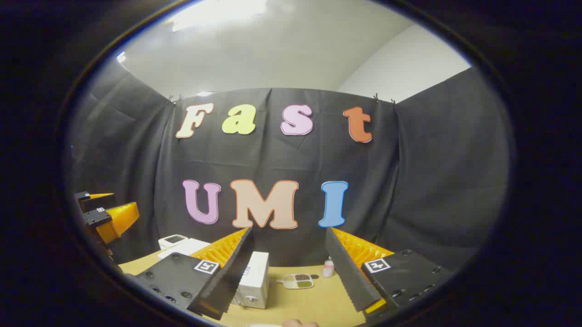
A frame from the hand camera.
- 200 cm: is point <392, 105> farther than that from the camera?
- No
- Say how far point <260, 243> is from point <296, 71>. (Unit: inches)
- ~96.5 in
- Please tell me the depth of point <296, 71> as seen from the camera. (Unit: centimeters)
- ~185.0 cm
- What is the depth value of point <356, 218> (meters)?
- ~0.763 m
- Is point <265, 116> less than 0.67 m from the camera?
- No
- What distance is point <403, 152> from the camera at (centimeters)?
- ~77.4 cm
